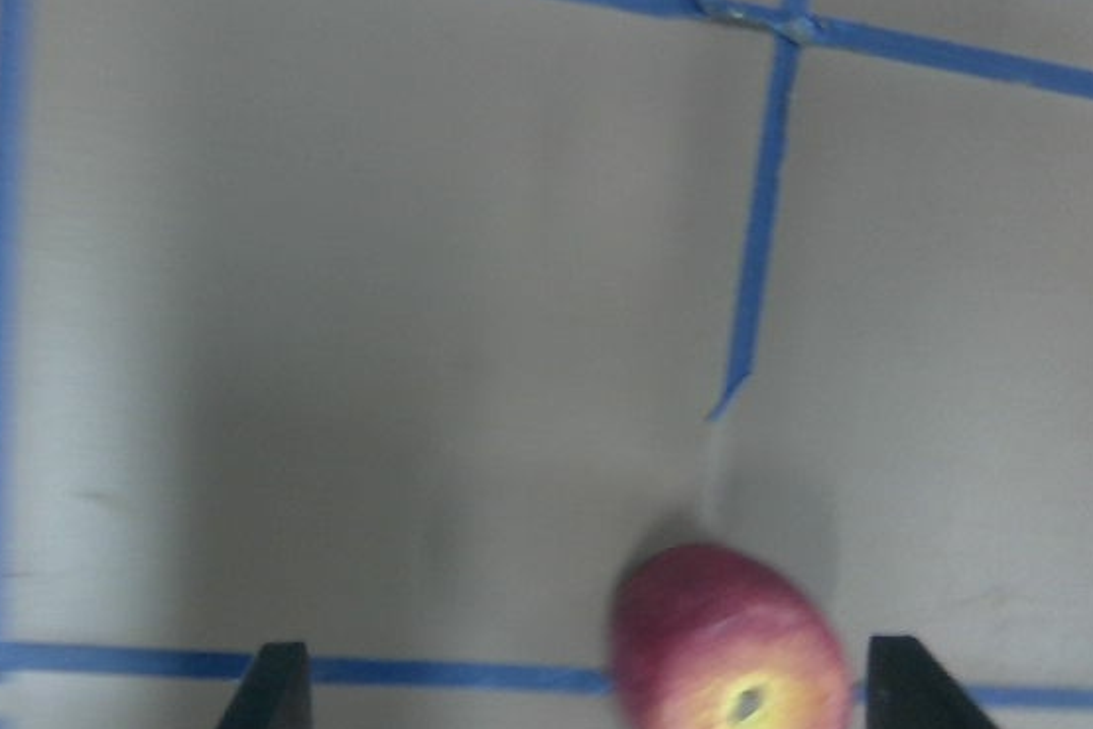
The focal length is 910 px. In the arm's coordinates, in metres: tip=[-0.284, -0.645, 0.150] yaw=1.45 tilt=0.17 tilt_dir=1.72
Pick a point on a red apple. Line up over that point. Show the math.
Red apple: at (731, 680)
Spot straight below the gripper: (478, 468)
Offset right in the picture ≈ 0.067 m
Offset up in the picture ≈ -0.054 m
Picture right, in the arm's axes = (cos(yaw), sin(yaw)) = (cos(1.45), sin(1.45)) = (0.121, 0.993)
Picture up, in the arm's axes = (-sin(yaw), cos(yaw)) = (-0.993, 0.121)
Move = offset right × picture right + offset up × picture up = 0.067 × (0.121, 0.993) + (-0.054) × (-0.993, 0.121) = (0.062, 0.060) m
Target = tip + move = (-0.284, -0.645) + (0.062, 0.060) = (-0.222, -0.585) m
Length of the move = √(0.062² + 0.060²) = 0.086 m
Lined up before the move (within 0.02 m)? 0.086 ≥ 0.02, so no
